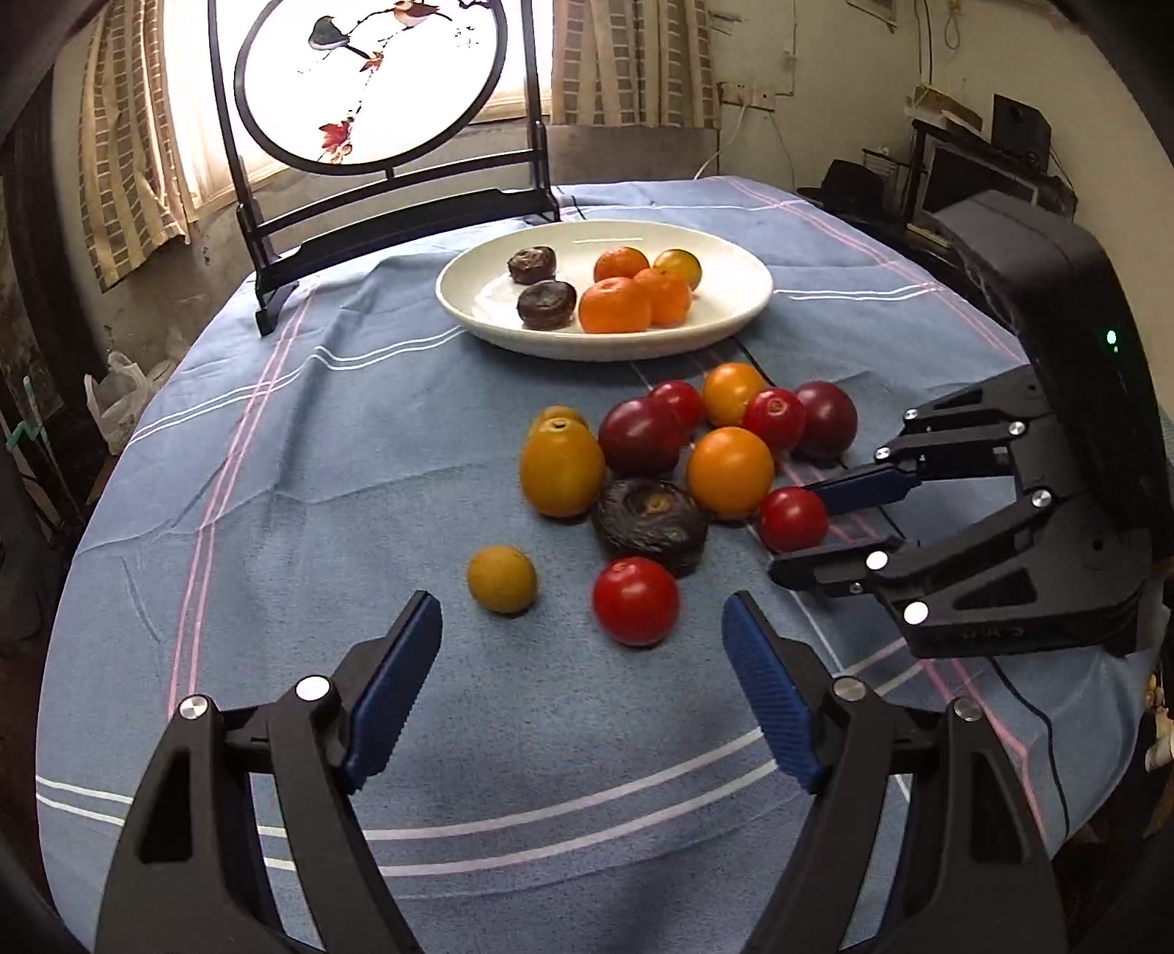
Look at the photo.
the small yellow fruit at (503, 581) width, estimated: 2.5 cm
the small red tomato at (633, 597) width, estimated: 2.9 cm
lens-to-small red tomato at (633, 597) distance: 14.2 cm
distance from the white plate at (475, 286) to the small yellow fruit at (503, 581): 27.0 cm
